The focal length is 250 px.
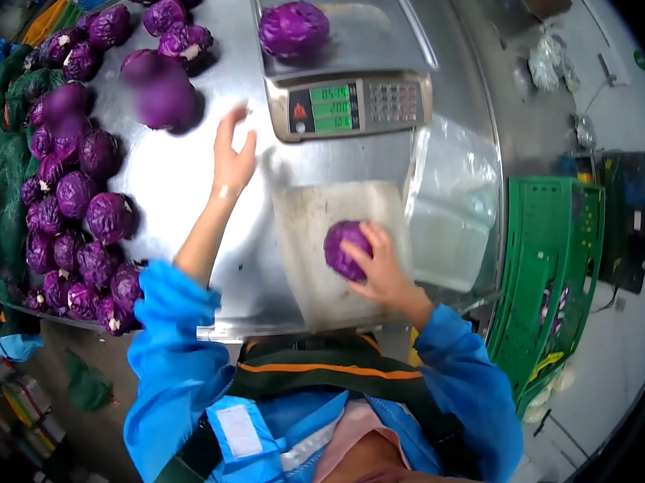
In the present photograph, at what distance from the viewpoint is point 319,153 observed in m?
0.483

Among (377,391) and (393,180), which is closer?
(377,391)

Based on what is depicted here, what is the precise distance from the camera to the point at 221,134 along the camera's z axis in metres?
0.286

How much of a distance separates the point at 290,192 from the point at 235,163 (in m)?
0.198

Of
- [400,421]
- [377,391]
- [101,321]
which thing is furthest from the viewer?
[101,321]

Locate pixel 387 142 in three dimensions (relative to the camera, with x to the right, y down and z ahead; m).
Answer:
(0.143, -0.213, 0.493)

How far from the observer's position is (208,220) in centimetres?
28.5

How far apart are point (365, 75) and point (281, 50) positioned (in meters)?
0.171

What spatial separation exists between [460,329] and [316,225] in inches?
13.43

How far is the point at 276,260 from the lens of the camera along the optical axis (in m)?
0.523

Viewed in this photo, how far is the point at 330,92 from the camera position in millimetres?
400

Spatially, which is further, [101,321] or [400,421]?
[101,321]

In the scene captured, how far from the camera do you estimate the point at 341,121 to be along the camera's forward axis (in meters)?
0.442

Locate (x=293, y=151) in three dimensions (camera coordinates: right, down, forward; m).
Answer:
(-0.057, -0.179, 0.471)

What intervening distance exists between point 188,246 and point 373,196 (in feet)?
1.197

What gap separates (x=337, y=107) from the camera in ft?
1.392

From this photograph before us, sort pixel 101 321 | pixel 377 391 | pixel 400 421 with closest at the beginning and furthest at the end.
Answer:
pixel 400 421 → pixel 377 391 → pixel 101 321

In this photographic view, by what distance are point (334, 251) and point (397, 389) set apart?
0.854ft

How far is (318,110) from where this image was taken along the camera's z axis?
1.373 feet

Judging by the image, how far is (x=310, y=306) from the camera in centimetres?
52.5

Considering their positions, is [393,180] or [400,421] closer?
[400,421]

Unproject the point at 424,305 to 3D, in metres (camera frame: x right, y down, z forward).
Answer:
(0.173, 0.108, 0.387)

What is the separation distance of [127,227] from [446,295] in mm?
794
